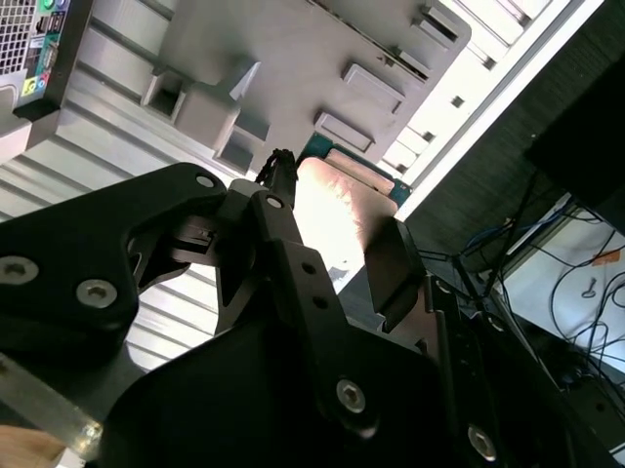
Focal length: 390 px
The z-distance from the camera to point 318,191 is 14.9 centimetres.
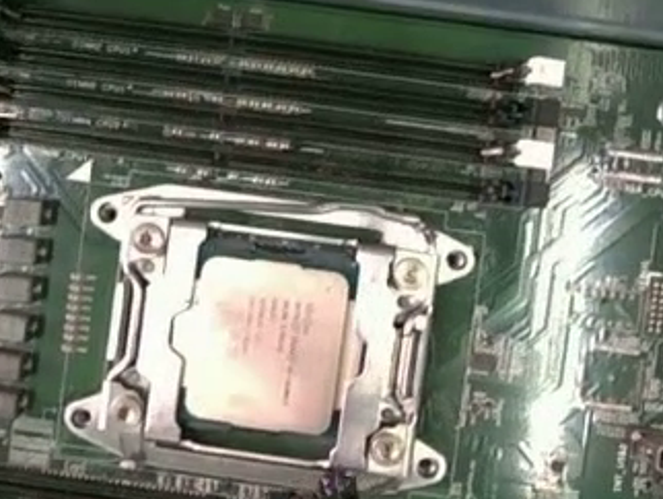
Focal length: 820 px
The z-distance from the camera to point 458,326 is 22.6 centimetres.
